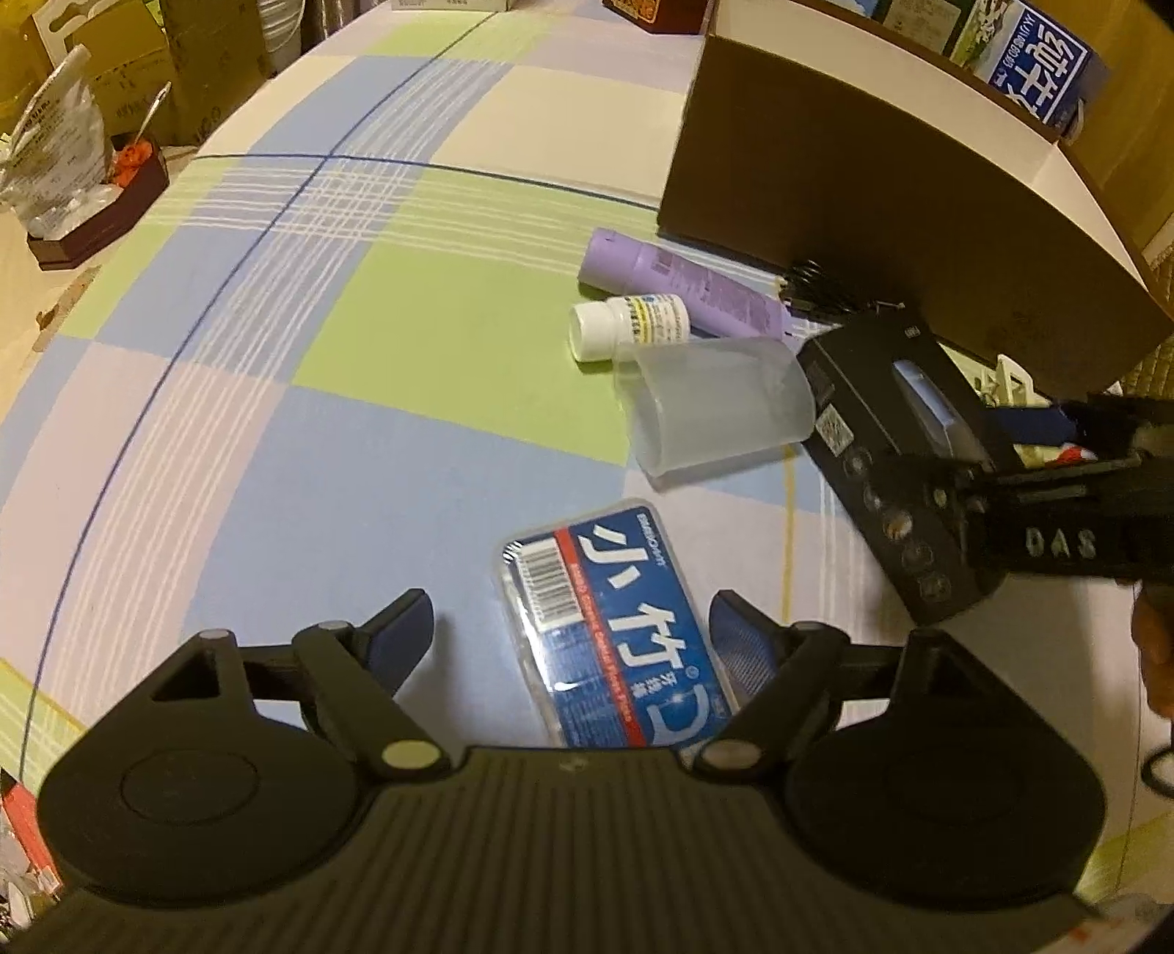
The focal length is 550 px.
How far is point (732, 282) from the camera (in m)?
0.228
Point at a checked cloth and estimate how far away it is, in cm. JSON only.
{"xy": [308, 382], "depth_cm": 19.9}
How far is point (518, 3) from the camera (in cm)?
40.2
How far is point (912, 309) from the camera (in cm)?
24.5
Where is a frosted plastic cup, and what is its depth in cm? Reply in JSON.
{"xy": [715, 408], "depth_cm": 18.6}
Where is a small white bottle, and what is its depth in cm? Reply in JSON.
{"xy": [630, 326], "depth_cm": 19.8}
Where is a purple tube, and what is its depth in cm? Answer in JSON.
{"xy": [682, 282], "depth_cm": 21.7}
